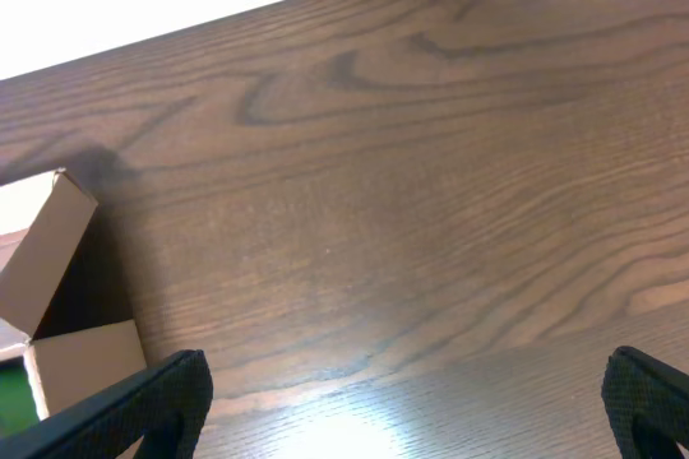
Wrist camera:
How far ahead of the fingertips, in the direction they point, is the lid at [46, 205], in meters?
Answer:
0.213
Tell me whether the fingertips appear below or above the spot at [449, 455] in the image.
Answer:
above
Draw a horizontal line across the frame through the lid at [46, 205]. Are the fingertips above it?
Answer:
no
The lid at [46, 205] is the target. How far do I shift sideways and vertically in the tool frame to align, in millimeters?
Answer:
left 270, down 42
